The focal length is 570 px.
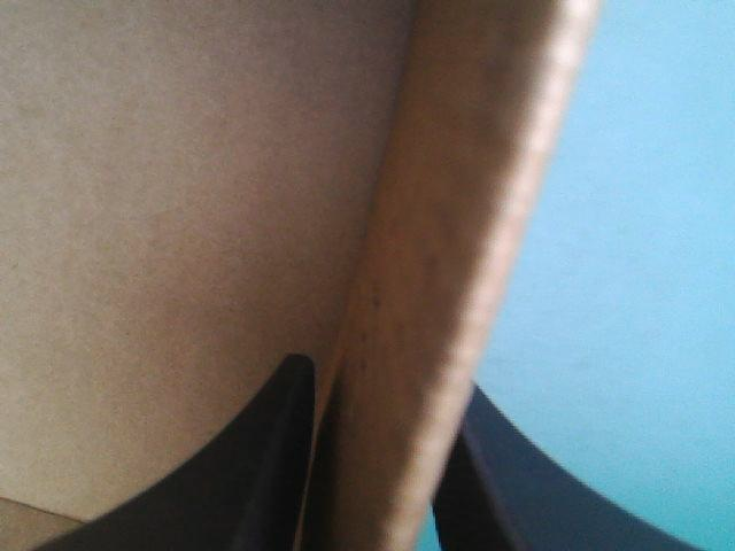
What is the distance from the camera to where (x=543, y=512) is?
68 millimetres

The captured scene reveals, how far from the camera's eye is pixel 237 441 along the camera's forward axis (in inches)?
3.32

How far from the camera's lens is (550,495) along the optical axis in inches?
2.84

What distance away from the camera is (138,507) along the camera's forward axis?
0.219ft

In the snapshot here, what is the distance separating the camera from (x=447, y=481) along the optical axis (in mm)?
99

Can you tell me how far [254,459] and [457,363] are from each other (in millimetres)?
32

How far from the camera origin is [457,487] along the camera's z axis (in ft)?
0.297

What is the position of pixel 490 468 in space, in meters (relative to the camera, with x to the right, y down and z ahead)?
(0.017, 0.030, 0.078)

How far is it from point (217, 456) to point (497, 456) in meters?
0.040

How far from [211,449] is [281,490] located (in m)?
0.012

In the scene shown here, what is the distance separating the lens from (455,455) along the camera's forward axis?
0.091m

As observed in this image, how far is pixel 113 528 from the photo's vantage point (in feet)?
0.202

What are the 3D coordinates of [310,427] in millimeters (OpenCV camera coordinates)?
(-11, 35, 110)

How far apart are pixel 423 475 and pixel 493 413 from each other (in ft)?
0.074

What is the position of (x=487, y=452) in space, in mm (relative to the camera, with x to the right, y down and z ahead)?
(18, 30, 83)

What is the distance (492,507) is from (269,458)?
0.101 ft

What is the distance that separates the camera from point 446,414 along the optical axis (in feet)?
0.245
